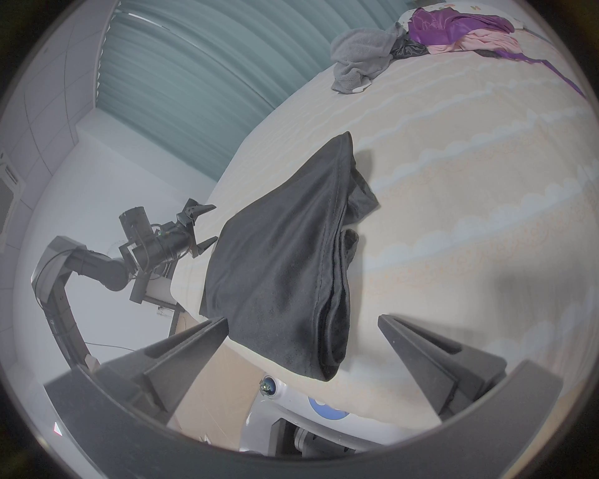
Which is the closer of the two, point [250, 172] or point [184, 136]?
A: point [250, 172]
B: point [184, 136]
A

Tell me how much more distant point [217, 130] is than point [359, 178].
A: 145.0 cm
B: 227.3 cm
A

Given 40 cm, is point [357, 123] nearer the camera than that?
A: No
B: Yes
B

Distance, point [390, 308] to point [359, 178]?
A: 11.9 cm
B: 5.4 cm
A

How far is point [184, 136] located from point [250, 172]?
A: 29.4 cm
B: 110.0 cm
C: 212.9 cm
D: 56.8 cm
C

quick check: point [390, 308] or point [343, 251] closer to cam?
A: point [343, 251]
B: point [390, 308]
B

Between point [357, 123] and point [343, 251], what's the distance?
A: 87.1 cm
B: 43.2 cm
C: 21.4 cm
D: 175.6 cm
C

